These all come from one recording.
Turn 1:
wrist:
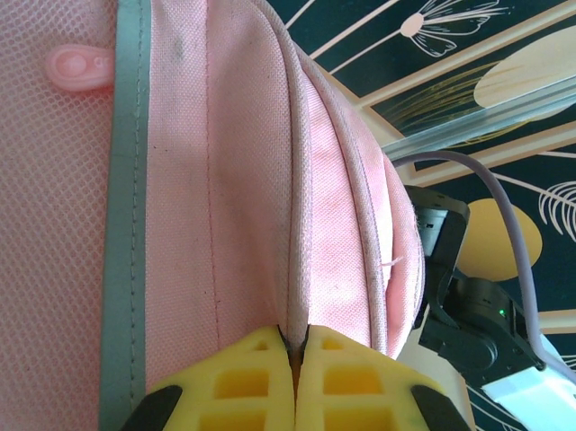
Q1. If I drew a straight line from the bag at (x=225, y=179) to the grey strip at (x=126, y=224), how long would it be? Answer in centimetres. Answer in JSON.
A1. {"estimate_cm": 3.1}

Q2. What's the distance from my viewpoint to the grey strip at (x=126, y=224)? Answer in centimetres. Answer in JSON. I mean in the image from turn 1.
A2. {"estimate_cm": 9.7}

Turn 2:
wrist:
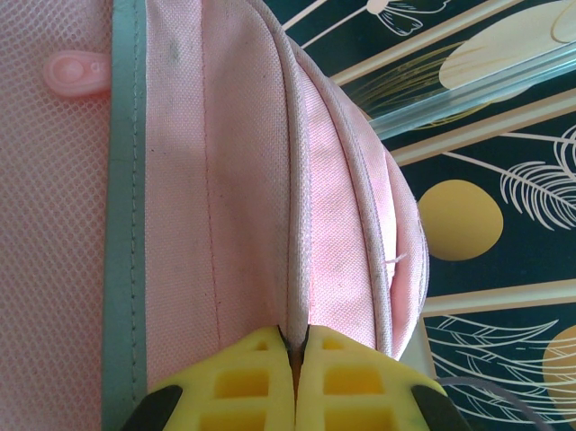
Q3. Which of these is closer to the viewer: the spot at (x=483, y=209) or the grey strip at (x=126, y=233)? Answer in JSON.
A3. {"estimate": "grey strip at (x=126, y=233)"}

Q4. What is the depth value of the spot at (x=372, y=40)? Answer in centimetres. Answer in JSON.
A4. {"estimate_cm": 54.4}

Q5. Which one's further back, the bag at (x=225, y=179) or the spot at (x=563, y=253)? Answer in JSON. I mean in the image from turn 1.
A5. {"estimate": "spot at (x=563, y=253)"}

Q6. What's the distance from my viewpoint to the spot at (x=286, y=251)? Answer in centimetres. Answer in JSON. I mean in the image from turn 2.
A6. {"estimate_cm": 9.8}

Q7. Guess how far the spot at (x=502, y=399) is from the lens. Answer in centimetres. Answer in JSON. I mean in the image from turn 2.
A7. {"estimate_cm": 70.7}

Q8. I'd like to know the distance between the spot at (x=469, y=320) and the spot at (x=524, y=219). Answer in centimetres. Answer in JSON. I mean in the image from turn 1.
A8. {"estimate_cm": 56.4}

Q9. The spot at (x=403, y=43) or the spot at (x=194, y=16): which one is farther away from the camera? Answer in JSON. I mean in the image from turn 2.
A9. {"estimate": "spot at (x=403, y=43)"}

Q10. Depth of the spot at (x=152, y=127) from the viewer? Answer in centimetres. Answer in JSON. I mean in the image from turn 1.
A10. {"estimate_cm": 10.8}

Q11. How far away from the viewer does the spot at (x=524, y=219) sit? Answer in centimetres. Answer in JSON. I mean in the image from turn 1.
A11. {"estimate_cm": 72.4}

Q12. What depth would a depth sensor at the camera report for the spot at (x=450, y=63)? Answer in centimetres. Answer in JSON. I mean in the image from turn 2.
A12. {"estimate_cm": 65.1}

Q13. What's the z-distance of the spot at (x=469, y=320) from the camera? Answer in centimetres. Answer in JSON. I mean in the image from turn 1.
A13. {"estimate_cm": 28.3}

